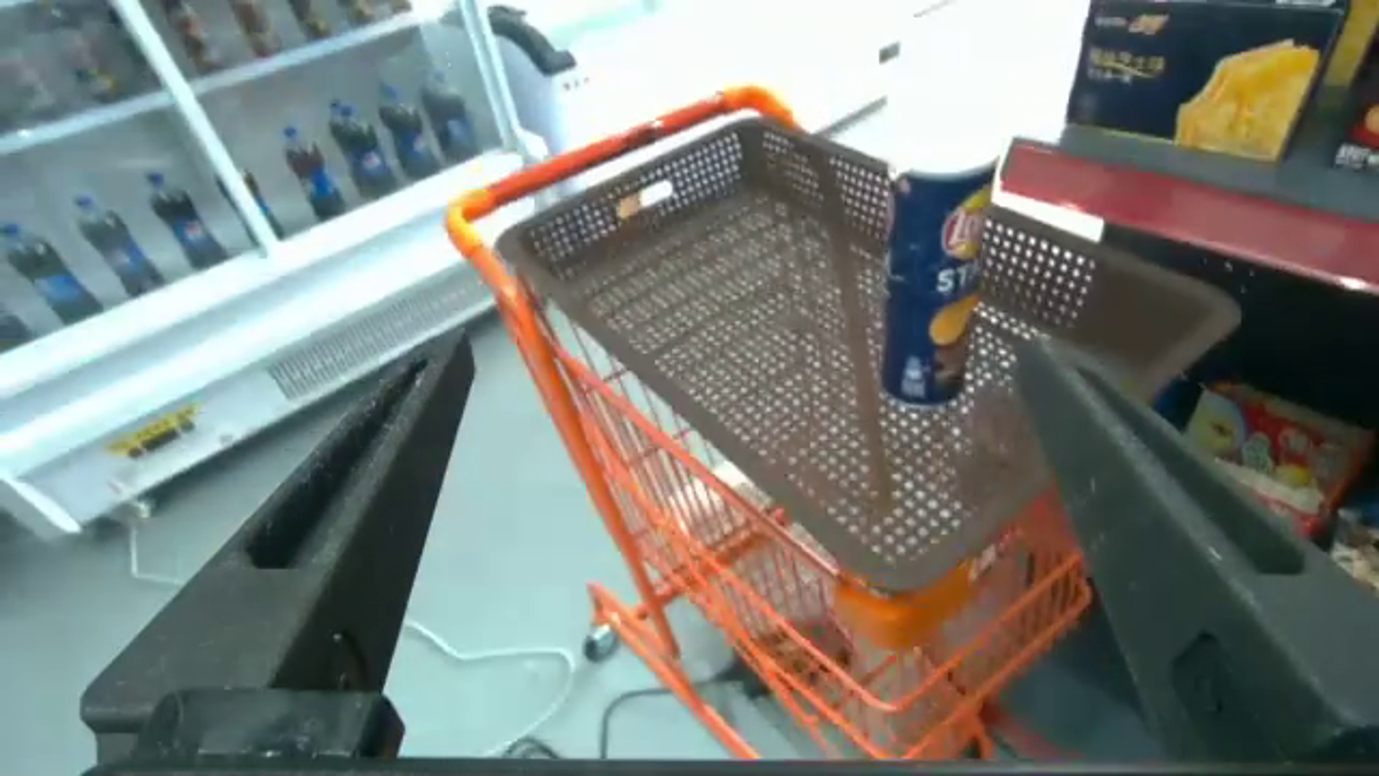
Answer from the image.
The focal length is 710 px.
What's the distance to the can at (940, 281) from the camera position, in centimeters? Somewhere near 46.3 centimeters.
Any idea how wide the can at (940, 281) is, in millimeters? Around 57 millimeters, I'd say.
